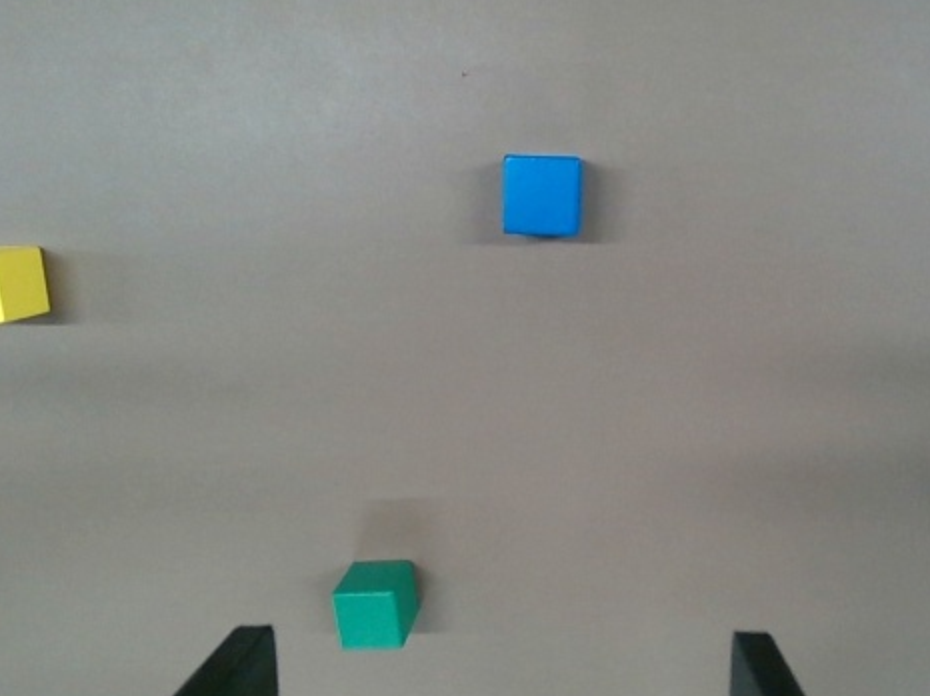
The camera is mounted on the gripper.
To line the hand up with the blue block located at (543, 185), how far left or right, and how far up or down?
Aiming the tool tip at the blue block located at (543, 185) without moving forward requires 0.1 cm right and 13.8 cm up.
How far does the arm still need to advance before the fingertips are even with the blue block located at (543, 185)?
To be level with the blue block located at (543, 185), the gripper must still advance 35.1 cm.
